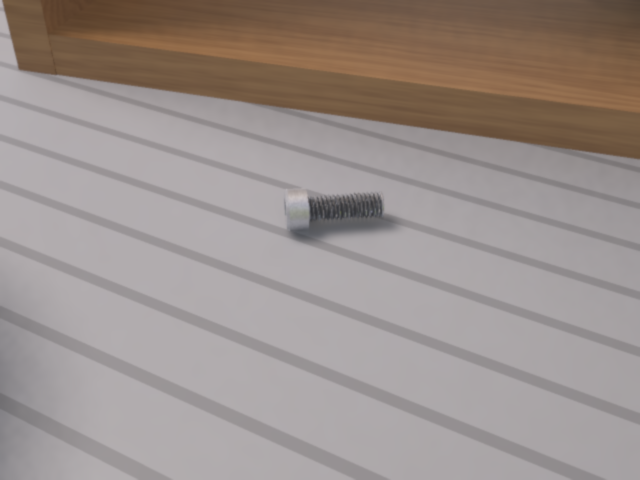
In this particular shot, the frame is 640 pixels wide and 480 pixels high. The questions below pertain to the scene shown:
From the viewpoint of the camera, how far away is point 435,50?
29.6 centimetres

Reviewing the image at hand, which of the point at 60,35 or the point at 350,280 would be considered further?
the point at 60,35

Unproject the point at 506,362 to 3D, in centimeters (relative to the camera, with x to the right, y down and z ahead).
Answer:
(4.6, 3.0, 19.2)

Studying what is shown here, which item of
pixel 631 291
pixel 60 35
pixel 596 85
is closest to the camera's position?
pixel 631 291

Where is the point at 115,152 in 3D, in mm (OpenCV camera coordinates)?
(-70, -30, 269)

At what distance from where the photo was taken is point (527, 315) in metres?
0.206

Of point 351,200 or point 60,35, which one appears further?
point 60,35

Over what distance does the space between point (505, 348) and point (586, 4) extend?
0.200m

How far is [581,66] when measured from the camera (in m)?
0.286

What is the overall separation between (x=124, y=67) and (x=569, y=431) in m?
0.215

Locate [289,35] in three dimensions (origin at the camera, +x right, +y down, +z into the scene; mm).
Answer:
(-12, -80, 307)

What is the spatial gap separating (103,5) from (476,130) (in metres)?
0.166

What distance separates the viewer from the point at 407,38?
0.305 m

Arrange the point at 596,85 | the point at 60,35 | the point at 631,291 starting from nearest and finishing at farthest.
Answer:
the point at 631,291 < the point at 596,85 < the point at 60,35

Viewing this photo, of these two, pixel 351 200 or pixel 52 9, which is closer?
pixel 351 200

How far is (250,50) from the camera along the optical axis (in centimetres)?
29.5

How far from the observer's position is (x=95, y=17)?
0.320m

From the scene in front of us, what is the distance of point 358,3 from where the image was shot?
1.096ft

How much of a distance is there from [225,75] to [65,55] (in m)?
0.067

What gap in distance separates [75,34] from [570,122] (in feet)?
0.618

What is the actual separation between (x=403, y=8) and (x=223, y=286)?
17.1cm

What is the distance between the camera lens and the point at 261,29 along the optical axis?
31.1 cm

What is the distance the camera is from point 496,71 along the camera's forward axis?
0.282m
